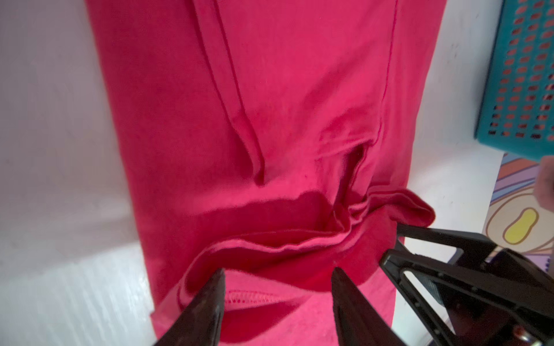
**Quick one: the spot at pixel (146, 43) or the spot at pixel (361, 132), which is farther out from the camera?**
spot at pixel (361, 132)

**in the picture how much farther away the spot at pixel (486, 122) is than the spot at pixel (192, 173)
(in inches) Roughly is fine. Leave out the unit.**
7

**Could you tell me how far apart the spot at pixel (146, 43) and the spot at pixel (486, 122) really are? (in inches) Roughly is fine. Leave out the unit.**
16

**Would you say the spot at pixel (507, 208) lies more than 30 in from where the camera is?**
No.

